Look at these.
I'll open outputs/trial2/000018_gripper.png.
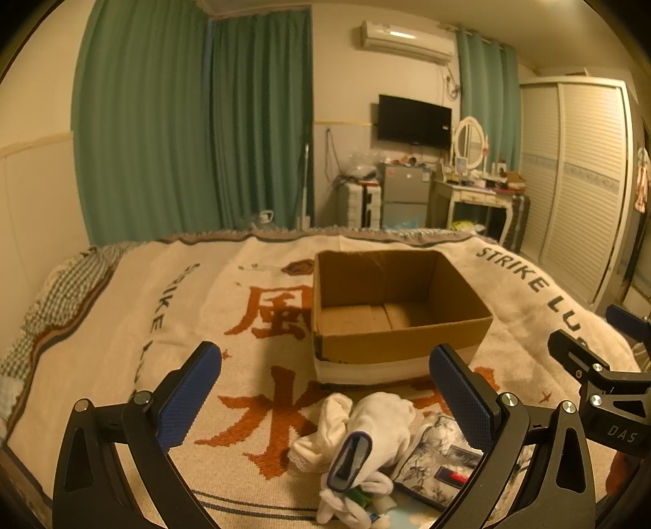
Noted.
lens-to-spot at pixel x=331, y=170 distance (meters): 2.07
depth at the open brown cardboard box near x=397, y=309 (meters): 0.43
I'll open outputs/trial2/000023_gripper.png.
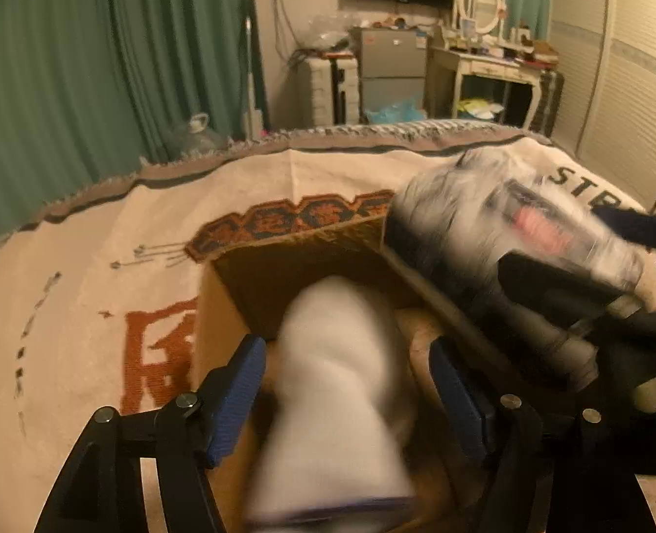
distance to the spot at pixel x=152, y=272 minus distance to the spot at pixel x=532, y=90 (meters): -1.17
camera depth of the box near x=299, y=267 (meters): 0.19
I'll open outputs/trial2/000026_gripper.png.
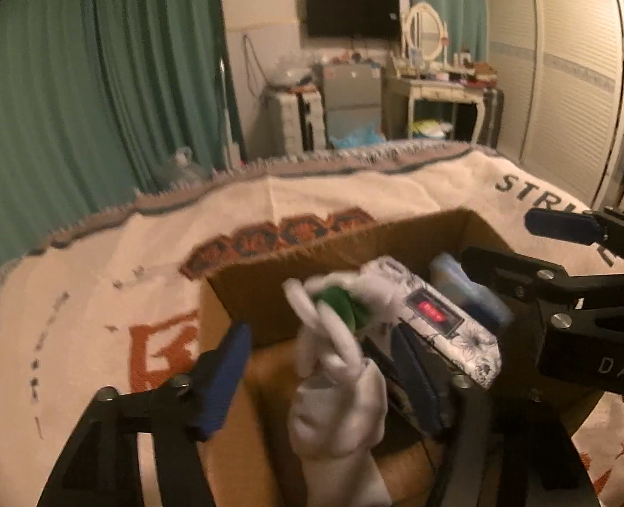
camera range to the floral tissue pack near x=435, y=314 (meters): 0.15
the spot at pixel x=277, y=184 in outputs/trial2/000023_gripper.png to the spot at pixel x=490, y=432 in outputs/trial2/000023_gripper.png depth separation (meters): 0.31
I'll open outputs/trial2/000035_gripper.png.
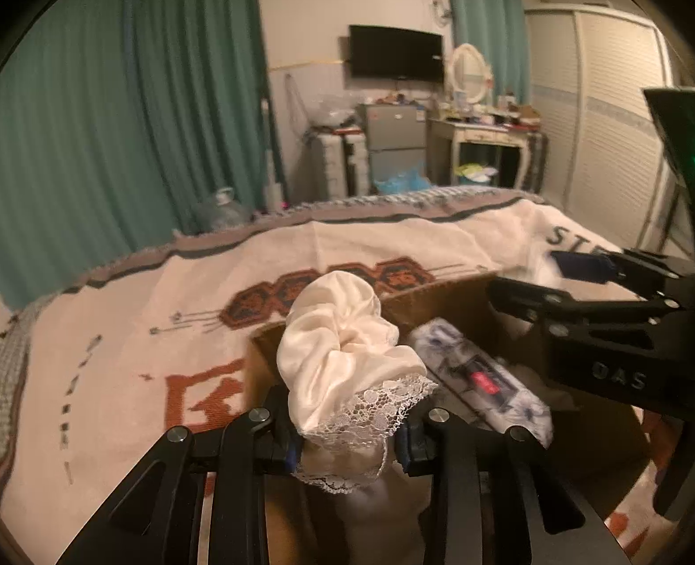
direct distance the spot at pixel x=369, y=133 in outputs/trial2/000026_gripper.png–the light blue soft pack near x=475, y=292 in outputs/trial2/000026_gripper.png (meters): 1.43
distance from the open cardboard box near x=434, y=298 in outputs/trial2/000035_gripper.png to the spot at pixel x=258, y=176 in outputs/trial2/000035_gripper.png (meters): 1.97
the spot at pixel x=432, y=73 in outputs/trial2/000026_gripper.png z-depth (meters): 1.48
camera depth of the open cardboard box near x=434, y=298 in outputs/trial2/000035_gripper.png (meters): 0.18
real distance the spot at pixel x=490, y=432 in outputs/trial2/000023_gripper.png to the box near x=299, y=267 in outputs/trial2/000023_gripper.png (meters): 0.15
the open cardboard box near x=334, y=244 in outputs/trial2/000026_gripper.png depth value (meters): 0.18
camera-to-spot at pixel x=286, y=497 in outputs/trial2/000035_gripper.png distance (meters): 0.11
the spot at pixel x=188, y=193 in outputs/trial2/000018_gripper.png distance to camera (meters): 1.55
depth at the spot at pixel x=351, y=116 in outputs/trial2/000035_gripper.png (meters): 1.42
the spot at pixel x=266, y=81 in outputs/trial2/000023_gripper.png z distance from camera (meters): 1.63
